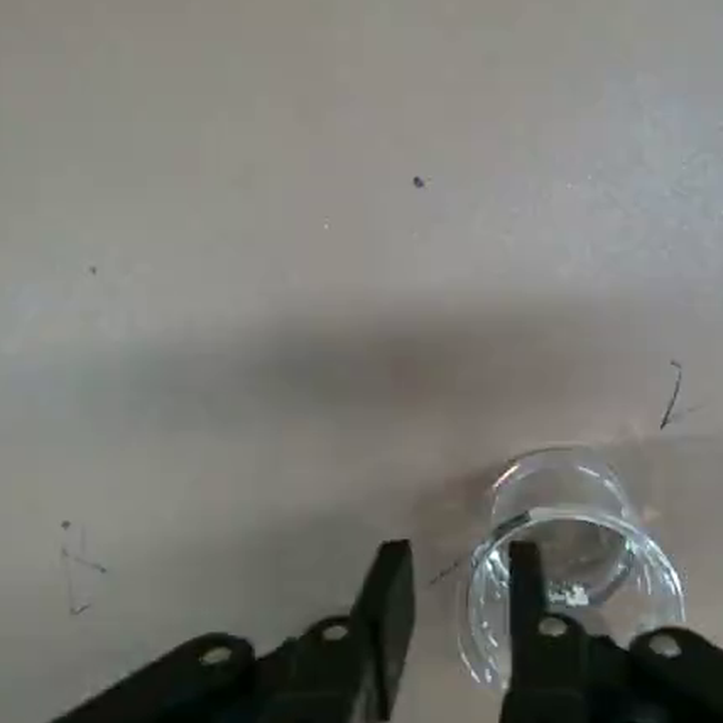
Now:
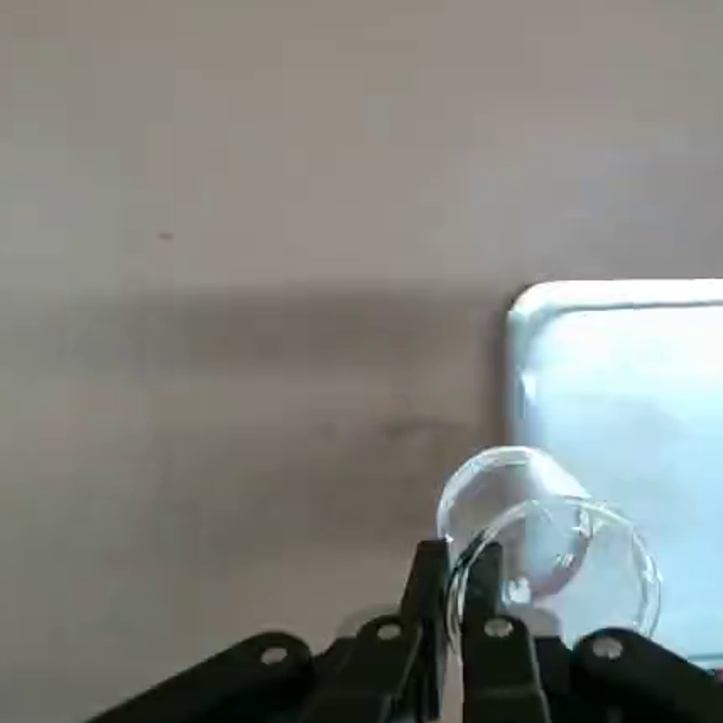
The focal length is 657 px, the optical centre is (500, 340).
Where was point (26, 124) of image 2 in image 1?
[241, 64]
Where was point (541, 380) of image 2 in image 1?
out of view
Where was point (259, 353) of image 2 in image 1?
[586, 323]
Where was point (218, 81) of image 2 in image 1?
out of view
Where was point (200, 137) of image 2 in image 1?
[470, 37]
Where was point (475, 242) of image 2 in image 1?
out of view
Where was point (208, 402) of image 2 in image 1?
[525, 403]
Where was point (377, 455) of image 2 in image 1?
out of view
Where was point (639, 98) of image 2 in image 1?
out of view
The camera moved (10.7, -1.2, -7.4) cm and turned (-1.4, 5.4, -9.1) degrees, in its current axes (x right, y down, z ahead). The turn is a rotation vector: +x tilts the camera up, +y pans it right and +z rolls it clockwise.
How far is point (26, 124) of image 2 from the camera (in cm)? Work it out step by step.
Same point in image 1: (241, 64)
Lens distortion: small
Corrected for the turn = (241, 64) rotated by (1.4, -5.4, 9.1) degrees = (215, -11)
Disparity in x = 215 - 26 = 189 px
Pixels from centre = 215 - 500 = -285 px
Depth = (focal length * move right - pixels from centre * move ahead) / disparity = (657 * 10.7 - (-285) * (-7.4)) / 189 = (7029.9 - 2109) / 189 = 4920.9 / 189 = 26.0 cm
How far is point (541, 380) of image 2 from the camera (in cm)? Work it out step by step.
Same point in image 1: out of view, so can't triangulate
Depth ≈ 24.2 cm
